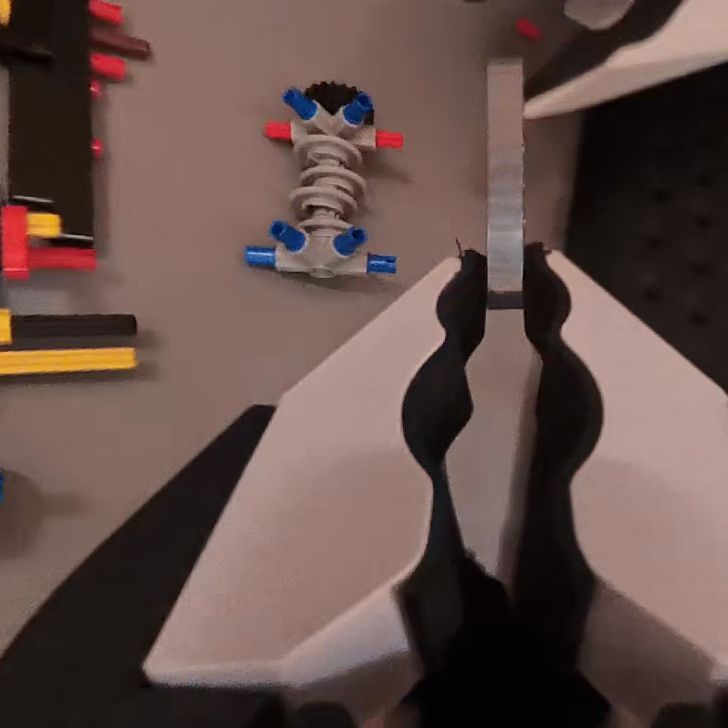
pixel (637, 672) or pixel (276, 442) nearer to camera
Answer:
The closer one is pixel (637, 672).
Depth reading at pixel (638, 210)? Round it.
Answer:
Looks like 24 cm.
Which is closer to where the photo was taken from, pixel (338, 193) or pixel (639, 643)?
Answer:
Pixel (639, 643).
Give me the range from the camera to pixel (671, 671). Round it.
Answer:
It's roughly 6 cm from the lens.
